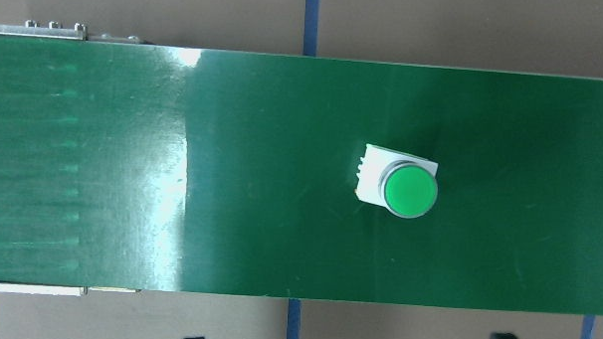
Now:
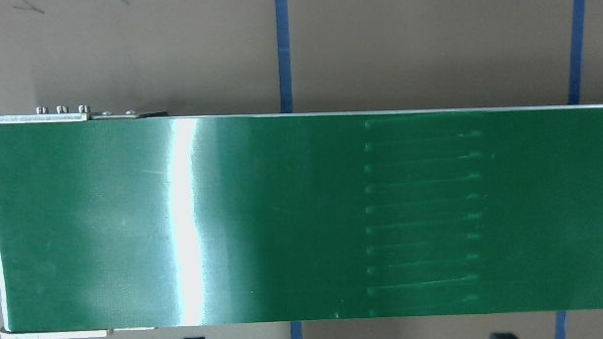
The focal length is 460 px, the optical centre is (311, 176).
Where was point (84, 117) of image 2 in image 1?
[79, 35]
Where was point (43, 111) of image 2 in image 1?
[33, 25]
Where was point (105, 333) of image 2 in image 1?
[78, 292]
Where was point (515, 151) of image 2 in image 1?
[567, 125]
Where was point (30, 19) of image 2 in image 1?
out of view
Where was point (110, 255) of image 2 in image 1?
[92, 200]
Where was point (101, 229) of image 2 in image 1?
[85, 167]
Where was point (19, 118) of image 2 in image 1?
[4, 29]
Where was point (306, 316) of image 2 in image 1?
[309, 293]
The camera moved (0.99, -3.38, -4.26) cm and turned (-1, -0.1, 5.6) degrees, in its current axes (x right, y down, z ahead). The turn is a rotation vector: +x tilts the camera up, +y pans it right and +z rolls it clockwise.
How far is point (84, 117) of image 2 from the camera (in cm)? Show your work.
In image 1: (79, 35)
Lens distortion: small
With the camera's turn undone = (79, 35) rotated by (1, 0.1, -5.6) degrees = (66, 50)
Shift in y = 50 - 117 = -67 px
Pixels from centre = 50 - 176 = -126 px
Depth = (focal length * move down - pixels from centre * move ahead) / shift = (460 * (-3.38) - (-126) * (-4.26)) / (-67) = (-1554.8 - 536.76) / (-67) = -2091.56 / (-67) = 31.2 cm
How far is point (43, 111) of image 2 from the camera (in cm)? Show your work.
In image 1: (33, 25)
Lens distortion: small
With the camera's turn undone = (33, 25) rotated by (1, 0.1, -5.6) degrees = (19, 44)
Shift in y = 44 - 111 = -67 px
Pixels from centre = 44 - 176 = -132 px
Depth = (focal length * move down - pixels from centre * move ahead) / shift = (460 * (-3.38) - (-132) * (-4.26)) / (-67) = (-1554.8 - 562.32) / (-67) = -2117.12 / (-67) = 31.6 cm
